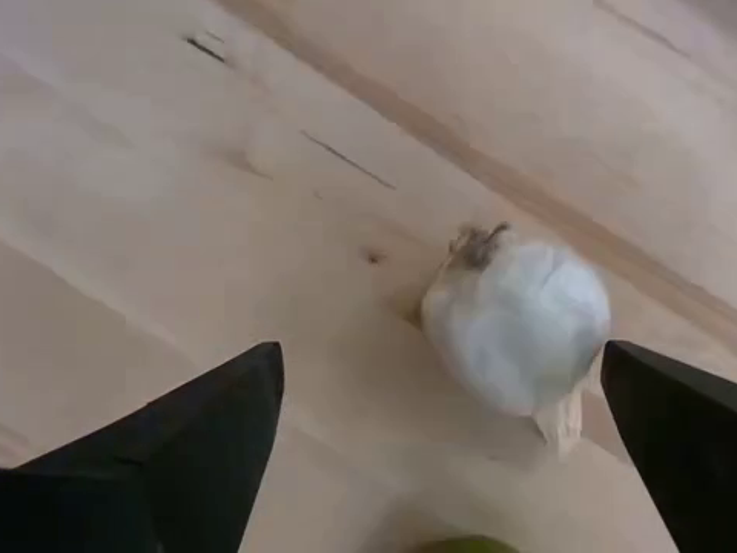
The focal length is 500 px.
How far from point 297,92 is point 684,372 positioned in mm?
113

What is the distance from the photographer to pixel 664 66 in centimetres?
12.8

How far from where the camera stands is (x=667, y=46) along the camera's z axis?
0.128 m

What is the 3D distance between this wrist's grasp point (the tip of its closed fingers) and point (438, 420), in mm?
40

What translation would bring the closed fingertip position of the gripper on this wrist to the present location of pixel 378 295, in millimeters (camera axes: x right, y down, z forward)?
(-16, -14, 32)

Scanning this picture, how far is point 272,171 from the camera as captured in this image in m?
0.139

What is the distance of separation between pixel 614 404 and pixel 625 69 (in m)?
0.090

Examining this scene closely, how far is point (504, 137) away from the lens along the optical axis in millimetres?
133

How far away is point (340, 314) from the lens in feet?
0.462

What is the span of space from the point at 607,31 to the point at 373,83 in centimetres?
6.4

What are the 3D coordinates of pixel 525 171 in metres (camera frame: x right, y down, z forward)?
(0.043, -0.029, 0.133)

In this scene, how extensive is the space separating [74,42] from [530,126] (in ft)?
0.412

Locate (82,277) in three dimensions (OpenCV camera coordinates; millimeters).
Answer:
(-80, 0, 145)

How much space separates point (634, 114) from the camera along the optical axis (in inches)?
5.11

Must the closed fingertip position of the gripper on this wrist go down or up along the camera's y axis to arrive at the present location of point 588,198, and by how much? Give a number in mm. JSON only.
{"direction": "up", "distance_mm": 40}

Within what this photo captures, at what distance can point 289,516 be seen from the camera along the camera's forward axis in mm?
147

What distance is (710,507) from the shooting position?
71 mm

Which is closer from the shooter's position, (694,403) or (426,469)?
(694,403)

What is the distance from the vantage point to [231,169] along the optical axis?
0.457 feet

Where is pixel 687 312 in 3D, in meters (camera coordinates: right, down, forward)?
(0.090, 0.010, 0.133)

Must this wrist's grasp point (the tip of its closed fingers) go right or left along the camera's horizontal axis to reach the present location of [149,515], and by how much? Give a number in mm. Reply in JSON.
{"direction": "left", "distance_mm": 45}

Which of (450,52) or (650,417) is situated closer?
(650,417)

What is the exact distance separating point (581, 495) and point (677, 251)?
0.076 metres

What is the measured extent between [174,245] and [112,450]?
0.087 m

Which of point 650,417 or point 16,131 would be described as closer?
point 650,417
